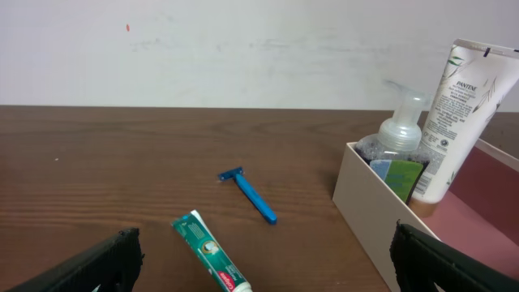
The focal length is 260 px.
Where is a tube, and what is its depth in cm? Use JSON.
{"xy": [480, 76], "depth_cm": 25.6}
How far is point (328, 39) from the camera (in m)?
0.552
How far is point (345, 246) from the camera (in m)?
0.301
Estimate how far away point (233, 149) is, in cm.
46.5
